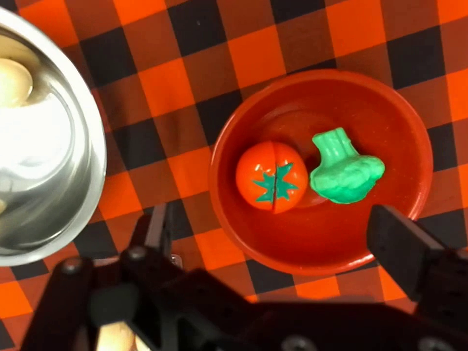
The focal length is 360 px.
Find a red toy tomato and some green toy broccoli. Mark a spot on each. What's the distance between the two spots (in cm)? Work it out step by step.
Red toy tomato: pixel (271, 176), depth ≈ 28.3 cm
Green toy broccoli: pixel (343, 167), depth ≈ 27.8 cm
Difference across the image ≈ 5.6 cm
Depth difference = 28.3 - 27.8 = 0.5 cm
Straight-line distance = sqrt(difference across the image^2 + depth difference^2) = sqrt(5.6^2 + 0.5^2) = 5.6 cm
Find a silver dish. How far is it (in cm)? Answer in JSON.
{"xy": [96, 190], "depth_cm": 26.6}
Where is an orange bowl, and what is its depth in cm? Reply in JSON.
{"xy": [317, 239], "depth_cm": 32.4}
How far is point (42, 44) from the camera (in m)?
0.240
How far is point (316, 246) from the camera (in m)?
0.320
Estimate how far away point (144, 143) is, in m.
0.331
